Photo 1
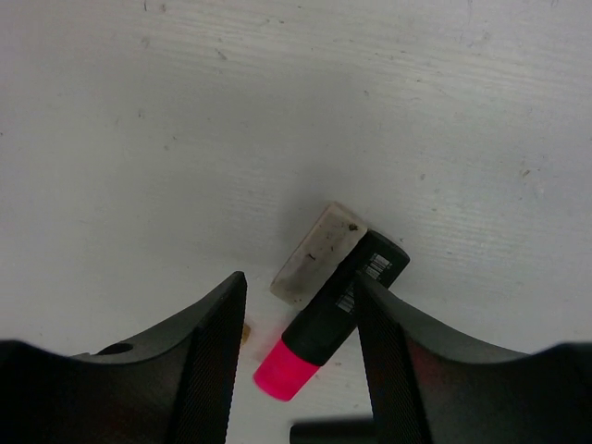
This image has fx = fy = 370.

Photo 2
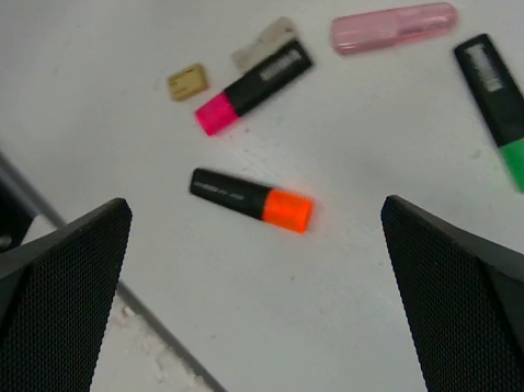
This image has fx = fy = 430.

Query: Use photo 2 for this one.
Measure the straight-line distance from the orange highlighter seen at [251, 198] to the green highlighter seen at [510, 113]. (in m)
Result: 0.187 metres
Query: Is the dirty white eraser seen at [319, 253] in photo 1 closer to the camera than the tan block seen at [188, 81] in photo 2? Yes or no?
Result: yes
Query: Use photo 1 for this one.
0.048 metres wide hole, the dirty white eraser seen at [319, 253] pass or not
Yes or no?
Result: yes
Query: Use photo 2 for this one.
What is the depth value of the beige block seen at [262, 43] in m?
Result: 0.343 metres
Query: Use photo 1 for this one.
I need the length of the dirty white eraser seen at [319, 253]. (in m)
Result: 0.055 metres
